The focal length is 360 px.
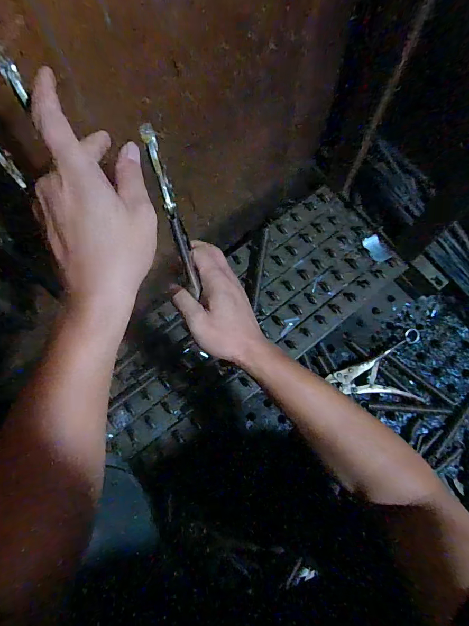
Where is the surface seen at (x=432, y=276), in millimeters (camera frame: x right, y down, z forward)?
(469, -85, 861)

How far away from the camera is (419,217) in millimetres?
823

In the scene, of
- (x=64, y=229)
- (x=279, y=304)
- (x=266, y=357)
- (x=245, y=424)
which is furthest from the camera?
(x=279, y=304)

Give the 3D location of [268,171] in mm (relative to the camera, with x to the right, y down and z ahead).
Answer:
(77, -316, 834)

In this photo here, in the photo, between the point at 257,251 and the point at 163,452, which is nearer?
the point at 163,452

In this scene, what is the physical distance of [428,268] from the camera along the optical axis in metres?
0.854

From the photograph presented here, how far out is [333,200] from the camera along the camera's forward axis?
0.875 metres

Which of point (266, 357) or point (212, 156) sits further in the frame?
point (212, 156)

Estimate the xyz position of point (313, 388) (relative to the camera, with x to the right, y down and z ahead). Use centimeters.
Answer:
(8.9, 8.6, 40.4)

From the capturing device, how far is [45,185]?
255 mm

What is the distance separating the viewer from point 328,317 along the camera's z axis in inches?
32.13

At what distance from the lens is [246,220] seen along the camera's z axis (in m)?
0.839

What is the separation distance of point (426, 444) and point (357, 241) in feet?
1.609

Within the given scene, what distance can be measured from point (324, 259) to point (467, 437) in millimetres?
514

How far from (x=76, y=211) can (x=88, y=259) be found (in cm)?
3.2

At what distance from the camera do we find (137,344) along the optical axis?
0.762 m

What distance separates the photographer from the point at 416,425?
799 millimetres

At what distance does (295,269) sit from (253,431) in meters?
0.377

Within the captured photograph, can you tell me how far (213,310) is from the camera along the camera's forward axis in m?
0.382

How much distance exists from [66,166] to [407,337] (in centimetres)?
81.7

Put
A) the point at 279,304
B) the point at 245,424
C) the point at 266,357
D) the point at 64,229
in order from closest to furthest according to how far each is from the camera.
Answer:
the point at 64,229 < the point at 266,357 < the point at 245,424 < the point at 279,304

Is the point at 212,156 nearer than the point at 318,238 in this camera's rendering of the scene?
Yes

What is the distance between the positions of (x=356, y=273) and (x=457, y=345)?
30.9 centimetres
